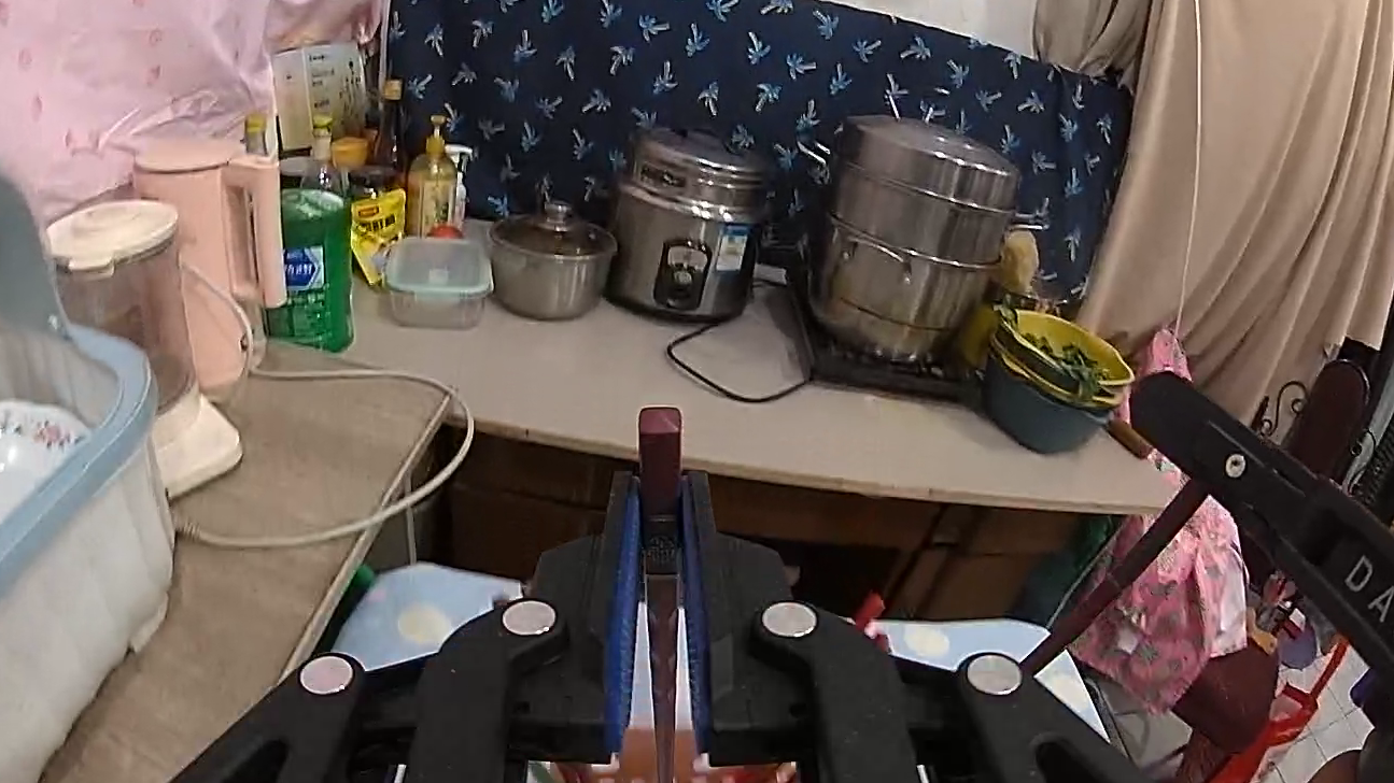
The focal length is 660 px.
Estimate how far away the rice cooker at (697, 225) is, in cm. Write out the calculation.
True size ≈ 21.7 cm
Edges: (612, 211), (757, 236)
Apparent size = √((757 - 612)² + (236 - 211)²) = 147 px
Depth = focal length · true size / apparent size = 660 · 21.7 / 147 = 97.4 cm
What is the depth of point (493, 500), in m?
0.890
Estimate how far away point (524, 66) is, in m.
1.126
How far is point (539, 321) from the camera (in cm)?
93.4
